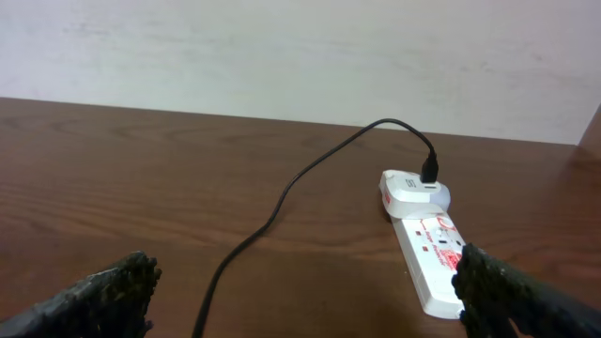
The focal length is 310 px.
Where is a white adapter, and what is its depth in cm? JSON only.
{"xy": [416, 201], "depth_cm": 32.8}
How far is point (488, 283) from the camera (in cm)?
8.0
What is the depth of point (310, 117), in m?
0.618
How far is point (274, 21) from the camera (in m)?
0.530
